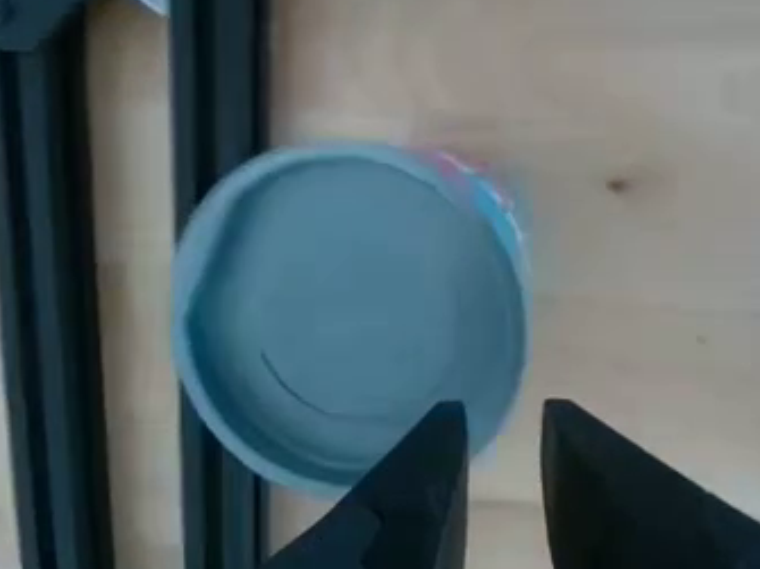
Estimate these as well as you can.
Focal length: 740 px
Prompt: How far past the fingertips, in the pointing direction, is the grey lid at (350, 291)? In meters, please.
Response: Approximately 0.028 m.

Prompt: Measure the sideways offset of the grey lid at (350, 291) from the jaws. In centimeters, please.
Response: 2.5 cm to the left, more or less.

